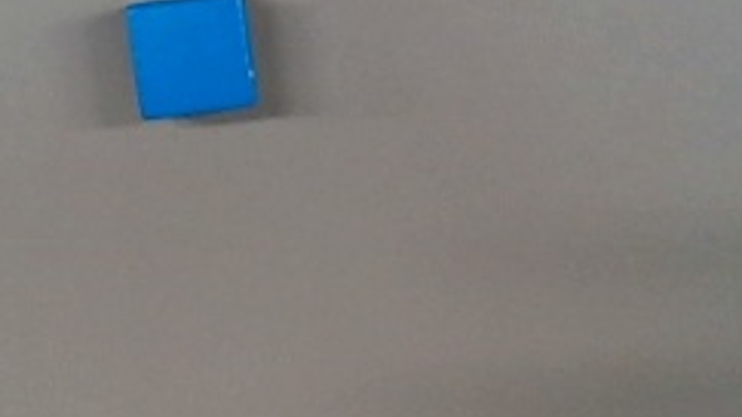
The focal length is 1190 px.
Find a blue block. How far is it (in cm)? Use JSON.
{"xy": [191, 44], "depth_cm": 50.5}
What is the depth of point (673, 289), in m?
0.576
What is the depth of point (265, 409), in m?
0.585
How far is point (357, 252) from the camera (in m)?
0.571
